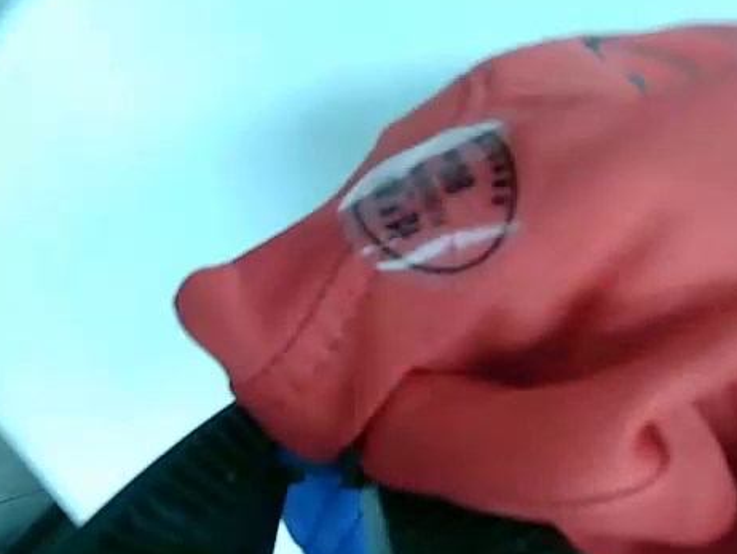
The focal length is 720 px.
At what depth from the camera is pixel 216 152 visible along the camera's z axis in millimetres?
316

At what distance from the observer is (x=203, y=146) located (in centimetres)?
31.7

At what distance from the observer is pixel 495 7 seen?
299mm

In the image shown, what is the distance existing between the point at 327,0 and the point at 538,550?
0.891 ft

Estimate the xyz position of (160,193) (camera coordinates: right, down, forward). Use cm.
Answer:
(-9.2, -3.7, 31.9)

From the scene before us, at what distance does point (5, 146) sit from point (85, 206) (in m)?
0.050

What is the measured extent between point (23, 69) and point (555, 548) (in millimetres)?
331

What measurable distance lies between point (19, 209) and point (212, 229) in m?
0.093

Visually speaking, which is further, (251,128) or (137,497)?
(251,128)

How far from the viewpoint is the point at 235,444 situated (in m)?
0.111

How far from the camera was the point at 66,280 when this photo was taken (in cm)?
32.4

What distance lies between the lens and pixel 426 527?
98 millimetres

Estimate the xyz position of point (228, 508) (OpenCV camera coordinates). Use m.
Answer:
(-0.019, 0.032, 0.098)

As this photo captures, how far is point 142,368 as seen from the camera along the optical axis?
1.032ft

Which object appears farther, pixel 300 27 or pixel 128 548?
pixel 300 27

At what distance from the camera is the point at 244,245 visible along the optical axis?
310mm

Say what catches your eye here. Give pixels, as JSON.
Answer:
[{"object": "red shirt", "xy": [571, 273]}]
